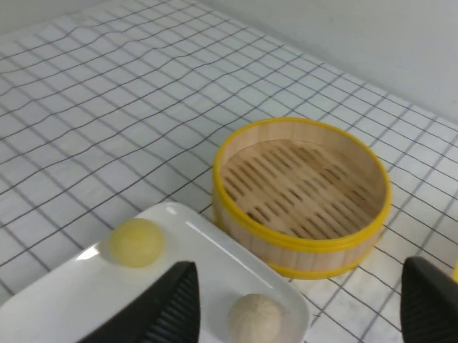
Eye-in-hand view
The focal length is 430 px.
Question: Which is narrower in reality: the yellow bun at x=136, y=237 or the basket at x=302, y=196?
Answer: the yellow bun

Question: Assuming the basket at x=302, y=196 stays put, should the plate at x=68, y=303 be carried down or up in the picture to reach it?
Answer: up

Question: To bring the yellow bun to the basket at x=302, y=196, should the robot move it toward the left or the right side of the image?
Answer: right

